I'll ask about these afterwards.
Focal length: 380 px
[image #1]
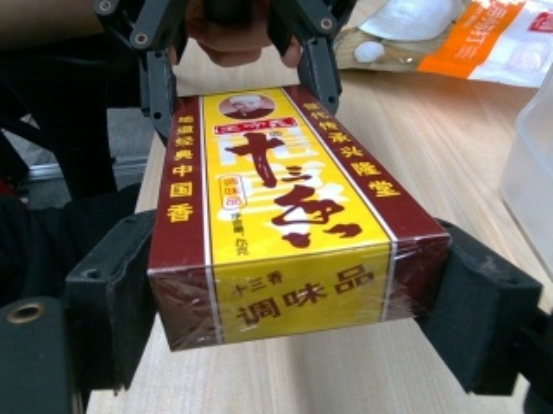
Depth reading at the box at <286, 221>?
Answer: The box at <286, 221> has a depth from the camera of 7.5 cm.
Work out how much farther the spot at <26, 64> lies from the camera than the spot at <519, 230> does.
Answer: The extra depth of the spot at <26, 64> over the spot at <519, 230> is 11.4 cm.
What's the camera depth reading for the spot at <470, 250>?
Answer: Looking through the camera, the spot at <470, 250> is about 7.6 cm away.
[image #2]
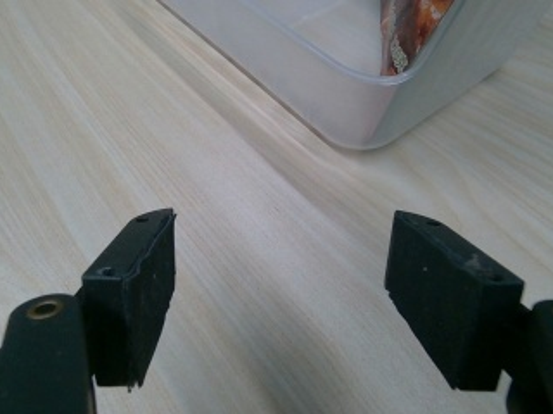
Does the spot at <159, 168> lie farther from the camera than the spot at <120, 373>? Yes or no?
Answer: Yes.
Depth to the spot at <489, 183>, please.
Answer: The estimated depth of the spot at <489, 183> from the camera is 18.0 cm.
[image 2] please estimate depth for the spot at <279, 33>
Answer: The spot at <279, 33> appears at a camera distance of 15.9 cm.
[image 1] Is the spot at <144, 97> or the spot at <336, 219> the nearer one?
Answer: Of the spot at <144, 97> and the spot at <336, 219>, nearest the camera position is the spot at <336, 219>.
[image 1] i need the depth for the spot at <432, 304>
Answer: The camera sees the spot at <432, 304> at a depth of 8.1 cm.
